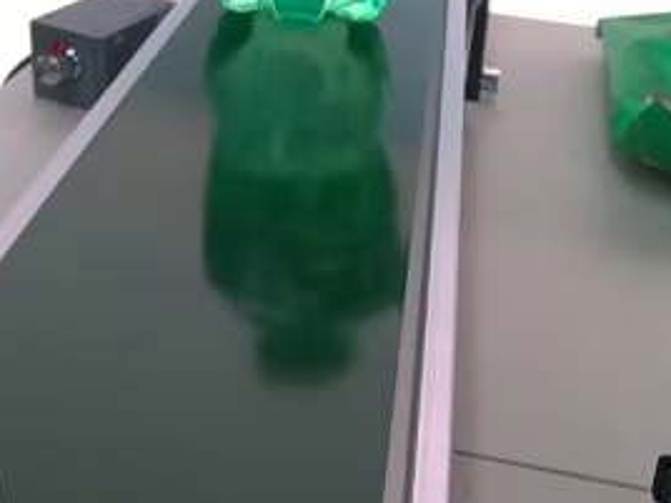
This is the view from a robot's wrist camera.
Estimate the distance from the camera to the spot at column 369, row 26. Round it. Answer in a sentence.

The spot at column 369, row 26 has a depth from the camera of 0.34 m.

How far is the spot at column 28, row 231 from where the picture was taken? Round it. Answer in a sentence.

As far as I can tell, the spot at column 28, row 231 is 0.21 m from the camera.

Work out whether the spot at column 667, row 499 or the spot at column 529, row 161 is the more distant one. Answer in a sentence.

In terms of distance to the camera, between the spot at column 667, row 499 and the spot at column 529, row 161 the larger belongs to the spot at column 529, row 161.

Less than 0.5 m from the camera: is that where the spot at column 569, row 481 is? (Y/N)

Y

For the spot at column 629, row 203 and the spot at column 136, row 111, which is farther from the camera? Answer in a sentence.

Of the spot at column 629, row 203 and the spot at column 136, row 111, the camera is farther from the spot at column 629, row 203.

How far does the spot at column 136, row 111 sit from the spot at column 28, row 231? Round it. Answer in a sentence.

The direct distance between the spot at column 28, row 231 and the spot at column 136, row 111 works out to 0.07 m.

